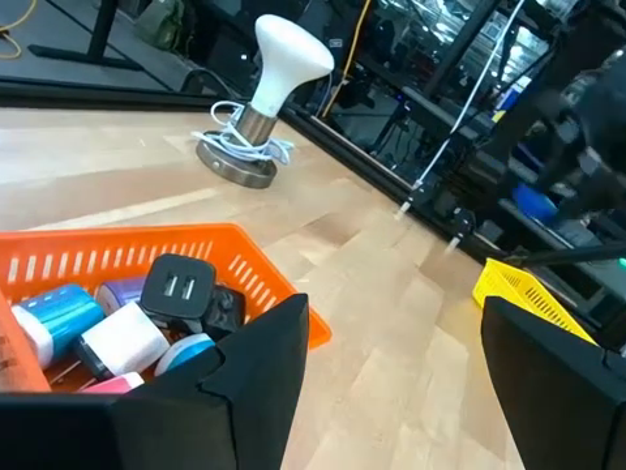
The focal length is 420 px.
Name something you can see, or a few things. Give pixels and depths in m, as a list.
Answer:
- black plug [179, 283]: 0.224 m
- orange tray [89, 256]: 0.242 m

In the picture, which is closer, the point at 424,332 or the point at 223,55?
the point at 424,332

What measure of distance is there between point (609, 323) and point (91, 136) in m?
0.80

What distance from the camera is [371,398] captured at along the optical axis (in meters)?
0.32

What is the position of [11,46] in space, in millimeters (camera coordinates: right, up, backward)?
(-1711, 1076, -2584)

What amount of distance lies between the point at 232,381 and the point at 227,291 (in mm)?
224

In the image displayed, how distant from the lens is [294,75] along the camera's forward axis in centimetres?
46.5

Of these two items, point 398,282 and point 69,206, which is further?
point 398,282

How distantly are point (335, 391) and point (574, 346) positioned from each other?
0.848ft

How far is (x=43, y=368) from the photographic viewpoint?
0.21 metres

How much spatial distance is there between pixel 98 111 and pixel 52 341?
34.7 centimetres

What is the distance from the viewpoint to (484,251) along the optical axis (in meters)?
0.74

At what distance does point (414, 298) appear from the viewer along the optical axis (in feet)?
1.63

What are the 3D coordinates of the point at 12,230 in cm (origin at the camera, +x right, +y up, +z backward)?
(-19.2, 0.3, -29.0)

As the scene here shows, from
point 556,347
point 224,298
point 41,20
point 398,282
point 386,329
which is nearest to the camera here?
point 556,347

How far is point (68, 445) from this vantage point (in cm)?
3.9

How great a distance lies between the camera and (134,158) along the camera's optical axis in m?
0.44

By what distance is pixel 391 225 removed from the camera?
666mm
